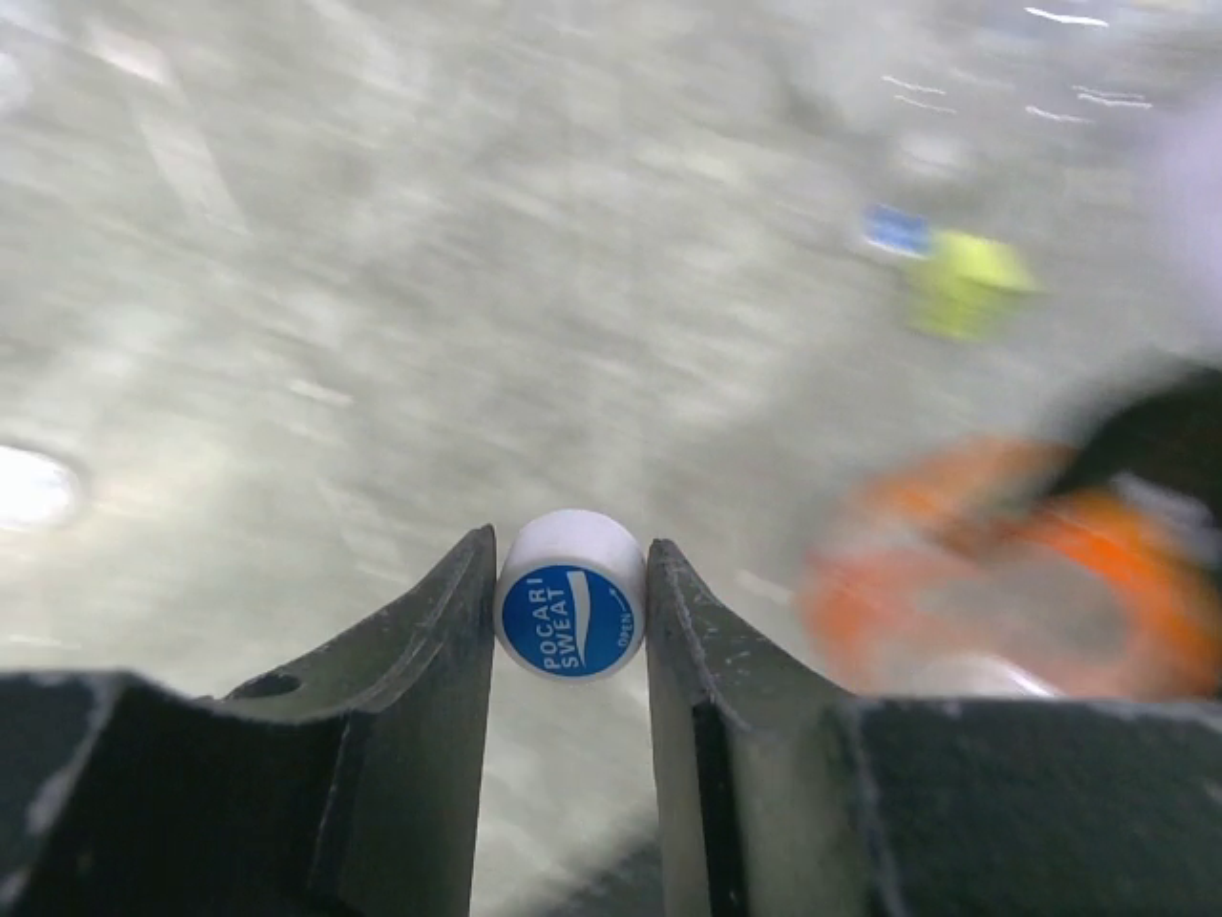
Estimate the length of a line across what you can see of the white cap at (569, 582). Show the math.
Physical size ~ 3.2 cm
Edges: (569, 511), (569, 681)
Size in pixels = 681 - 511 = 170 px
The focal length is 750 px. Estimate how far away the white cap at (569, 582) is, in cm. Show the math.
Depth = focal length * physical size / size in pixels = 750 * 3.2 / 170 = 14.1 cm
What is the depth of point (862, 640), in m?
0.23
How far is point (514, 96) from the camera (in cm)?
37.5
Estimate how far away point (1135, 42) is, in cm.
54.9
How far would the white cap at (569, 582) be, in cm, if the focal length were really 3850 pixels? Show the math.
Depth = focal length * physical size / size in pixels = 3850 * 3.2 / 170 = 72.5 cm
